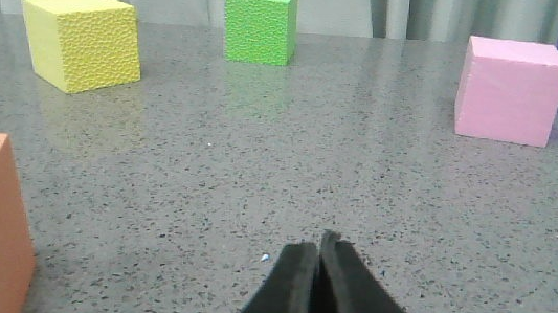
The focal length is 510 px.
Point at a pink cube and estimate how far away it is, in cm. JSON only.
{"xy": [512, 80], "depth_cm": 34.9}
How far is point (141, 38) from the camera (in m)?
0.543
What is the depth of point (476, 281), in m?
0.229
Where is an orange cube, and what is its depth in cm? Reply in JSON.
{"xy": [7, 255], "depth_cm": 18.1}
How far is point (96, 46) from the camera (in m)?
0.389
